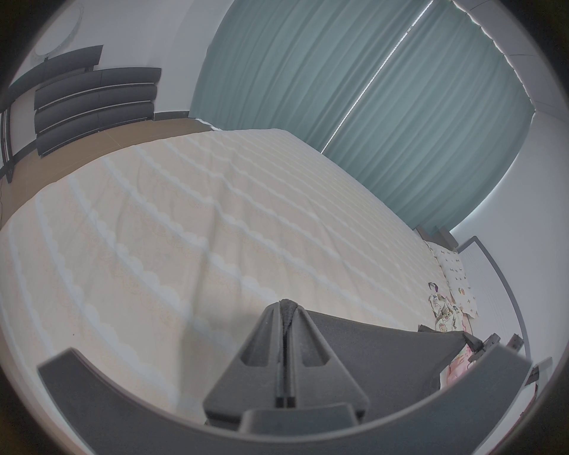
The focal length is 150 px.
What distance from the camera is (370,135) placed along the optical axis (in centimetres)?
112.2

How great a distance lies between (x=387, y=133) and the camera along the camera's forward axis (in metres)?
1.06

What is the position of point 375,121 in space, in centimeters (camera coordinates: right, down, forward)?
(78.8, -91.3, 103.7)

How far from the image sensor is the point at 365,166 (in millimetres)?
1283

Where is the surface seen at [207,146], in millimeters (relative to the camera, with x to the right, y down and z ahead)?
(-219, -232, 381)

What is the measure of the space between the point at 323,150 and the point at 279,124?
0.51 m

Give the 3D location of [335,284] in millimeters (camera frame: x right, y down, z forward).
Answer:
(96, 107, 270)

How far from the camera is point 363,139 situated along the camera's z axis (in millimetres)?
1159

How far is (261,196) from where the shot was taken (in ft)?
1.12

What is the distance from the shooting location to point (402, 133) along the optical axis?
1.00 meters

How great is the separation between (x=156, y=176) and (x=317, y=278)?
0.35 m

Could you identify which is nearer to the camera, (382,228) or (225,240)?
(225,240)

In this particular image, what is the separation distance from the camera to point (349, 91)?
0.97 m

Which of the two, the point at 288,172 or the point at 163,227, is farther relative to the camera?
the point at 288,172

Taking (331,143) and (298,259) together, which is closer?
(298,259)

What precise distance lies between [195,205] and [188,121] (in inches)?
81.76

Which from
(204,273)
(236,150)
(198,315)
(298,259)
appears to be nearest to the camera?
(198,315)

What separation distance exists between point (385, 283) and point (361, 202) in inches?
18.51

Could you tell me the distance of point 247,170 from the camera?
1.283 feet

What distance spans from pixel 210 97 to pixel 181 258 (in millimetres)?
2076

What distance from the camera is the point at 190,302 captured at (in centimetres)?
14.5

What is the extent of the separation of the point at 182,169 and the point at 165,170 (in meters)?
0.04

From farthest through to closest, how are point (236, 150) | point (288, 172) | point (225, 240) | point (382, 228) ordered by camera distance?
1. point (382, 228)
2. point (288, 172)
3. point (236, 150)
4. point (225, 240)
